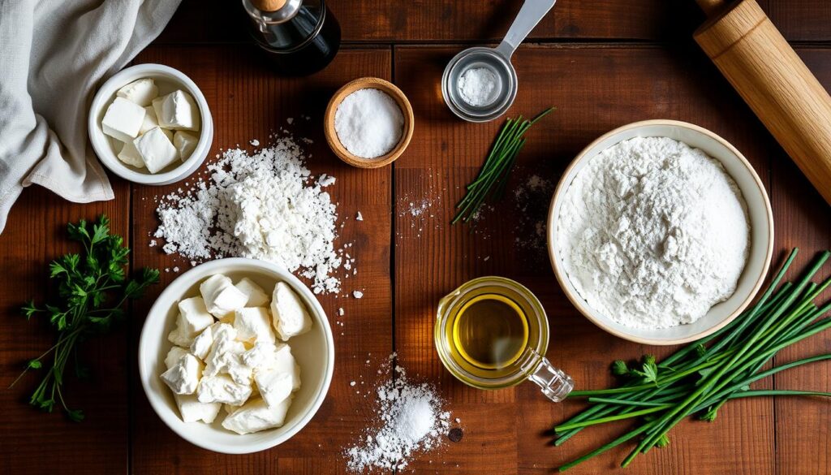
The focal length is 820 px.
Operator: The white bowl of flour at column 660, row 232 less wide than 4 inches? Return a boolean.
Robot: false
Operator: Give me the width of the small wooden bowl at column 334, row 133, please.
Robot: 2.9 inches
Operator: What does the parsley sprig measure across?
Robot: 3.1 inches
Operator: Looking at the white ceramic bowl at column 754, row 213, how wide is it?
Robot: 7.1 inches
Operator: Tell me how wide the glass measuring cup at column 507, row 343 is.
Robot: 3.7 inches
